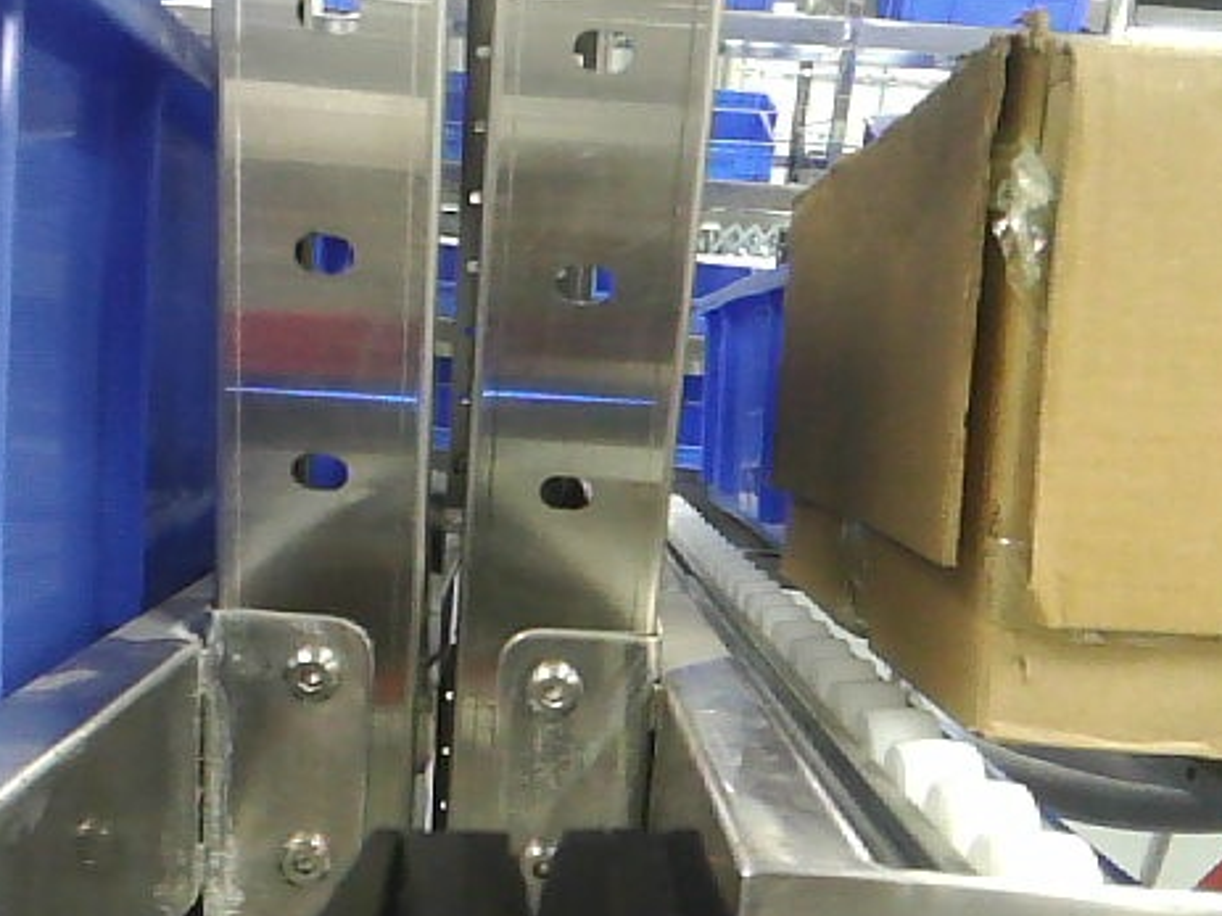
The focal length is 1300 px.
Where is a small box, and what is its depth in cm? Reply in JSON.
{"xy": [1083, 450], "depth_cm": 34.4}
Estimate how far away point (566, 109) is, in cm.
27.3
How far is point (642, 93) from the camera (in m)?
0.275
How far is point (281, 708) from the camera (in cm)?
30.6
